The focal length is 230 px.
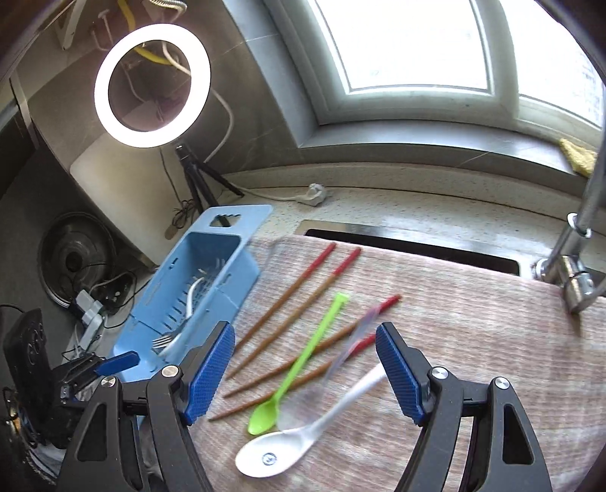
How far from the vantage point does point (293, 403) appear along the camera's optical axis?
197 mm

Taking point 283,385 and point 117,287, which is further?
point 117,287

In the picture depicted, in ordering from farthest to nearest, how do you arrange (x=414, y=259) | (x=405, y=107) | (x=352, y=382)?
(x=405, y=107) → (x=414, y=259) → (x=352, y=382)

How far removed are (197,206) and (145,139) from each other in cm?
20.1

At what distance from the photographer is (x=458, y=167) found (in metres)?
0.283

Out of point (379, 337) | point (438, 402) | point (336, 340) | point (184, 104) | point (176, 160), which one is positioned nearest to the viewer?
point (438, 402)

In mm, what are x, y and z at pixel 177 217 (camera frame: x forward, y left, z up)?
(453, 279, 99)

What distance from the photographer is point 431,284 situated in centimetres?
21.9

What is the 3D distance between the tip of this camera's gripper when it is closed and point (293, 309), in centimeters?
13.8

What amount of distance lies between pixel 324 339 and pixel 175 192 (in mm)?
507

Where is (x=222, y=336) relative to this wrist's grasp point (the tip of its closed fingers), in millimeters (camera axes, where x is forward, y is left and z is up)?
(-31, 38, 3)

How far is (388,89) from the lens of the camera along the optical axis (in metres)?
0.336

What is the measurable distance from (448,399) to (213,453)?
10.05 inches

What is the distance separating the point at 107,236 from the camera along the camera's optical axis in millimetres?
540

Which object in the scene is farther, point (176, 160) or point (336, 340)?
point (176, 160)

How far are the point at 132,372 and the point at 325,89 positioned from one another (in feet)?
2.028

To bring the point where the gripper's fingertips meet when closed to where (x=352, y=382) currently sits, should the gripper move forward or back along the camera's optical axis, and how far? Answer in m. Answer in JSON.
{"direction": "forward", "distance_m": 0.064}

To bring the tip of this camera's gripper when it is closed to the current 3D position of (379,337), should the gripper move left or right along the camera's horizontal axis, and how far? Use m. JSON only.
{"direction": "right", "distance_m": 0.035}

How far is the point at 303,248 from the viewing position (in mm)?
319

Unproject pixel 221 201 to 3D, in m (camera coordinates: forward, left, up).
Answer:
(0.586, 0.226, 0.165)

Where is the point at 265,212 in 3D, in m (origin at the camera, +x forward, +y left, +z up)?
(0.317, 0.055, 0.070)

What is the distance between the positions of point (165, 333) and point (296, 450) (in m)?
0.285

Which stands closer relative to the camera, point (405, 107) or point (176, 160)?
point (405, 107)

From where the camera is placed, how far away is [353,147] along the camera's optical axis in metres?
0.359

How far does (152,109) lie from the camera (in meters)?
0.371

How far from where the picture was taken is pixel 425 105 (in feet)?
1.037

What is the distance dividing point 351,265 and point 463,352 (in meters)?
0.160
